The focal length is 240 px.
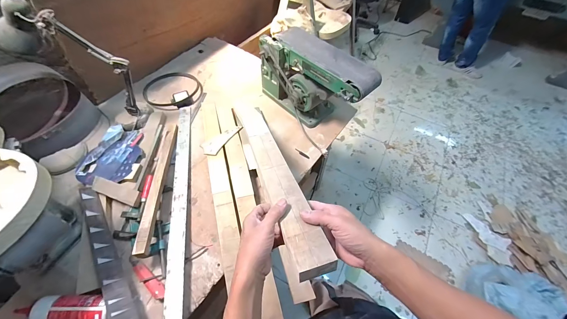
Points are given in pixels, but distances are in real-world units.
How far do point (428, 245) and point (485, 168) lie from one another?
0.787 meters

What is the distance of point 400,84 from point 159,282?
215.6cm

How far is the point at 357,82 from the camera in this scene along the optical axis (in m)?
0.741

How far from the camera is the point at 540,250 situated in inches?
54.88

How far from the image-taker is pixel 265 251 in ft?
1.238

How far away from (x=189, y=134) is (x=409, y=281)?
85.3cm

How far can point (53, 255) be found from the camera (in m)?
0.699

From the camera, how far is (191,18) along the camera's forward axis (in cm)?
113.8

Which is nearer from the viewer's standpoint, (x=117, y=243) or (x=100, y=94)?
(x=117, y=243)

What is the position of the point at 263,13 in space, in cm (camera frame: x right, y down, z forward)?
(-14.9, -107.2, 179.7)

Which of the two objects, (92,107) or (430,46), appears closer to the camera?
(92,107)

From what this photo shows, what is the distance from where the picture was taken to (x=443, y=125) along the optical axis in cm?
189.1

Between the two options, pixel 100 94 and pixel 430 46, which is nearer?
pixel 100 94

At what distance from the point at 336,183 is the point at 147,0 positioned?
137.3cm

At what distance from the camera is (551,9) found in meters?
1.687

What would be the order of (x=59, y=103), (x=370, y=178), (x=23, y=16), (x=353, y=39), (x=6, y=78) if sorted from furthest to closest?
1. (x=353, y=39)
2. (x=370, y=178)
3. (x=59, y=103)
4. (x=6, y=78)
5. (x=23, y=16)

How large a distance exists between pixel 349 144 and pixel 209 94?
110.6cm

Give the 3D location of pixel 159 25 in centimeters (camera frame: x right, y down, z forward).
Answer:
(-52.2, -56.6, 103.3)

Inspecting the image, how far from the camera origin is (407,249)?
1427 mm

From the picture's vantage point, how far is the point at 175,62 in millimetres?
1175

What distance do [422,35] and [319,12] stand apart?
1.421 m

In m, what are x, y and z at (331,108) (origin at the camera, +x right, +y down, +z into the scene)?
(0.197, -0.211, 1.004)

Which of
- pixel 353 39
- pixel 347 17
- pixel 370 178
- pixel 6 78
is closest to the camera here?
pixel 6 78
